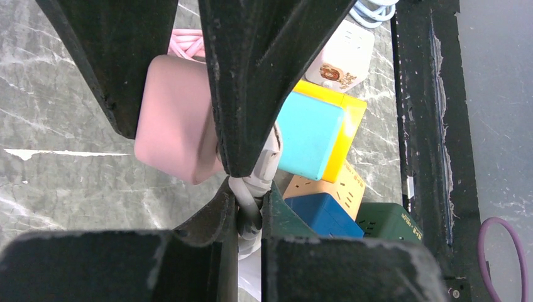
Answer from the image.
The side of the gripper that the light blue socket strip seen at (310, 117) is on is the right.
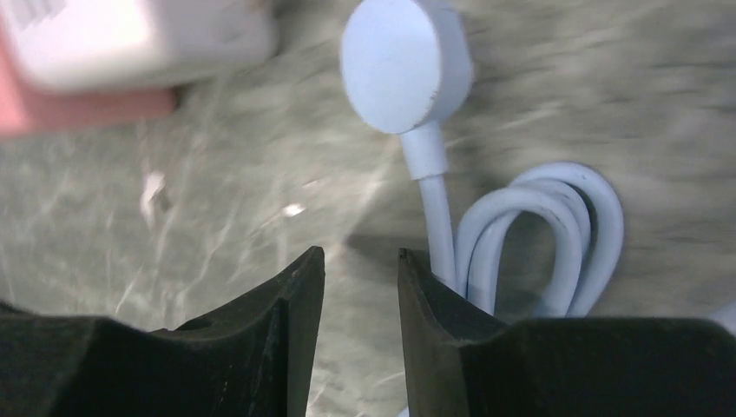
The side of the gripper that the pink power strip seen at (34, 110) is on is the left.
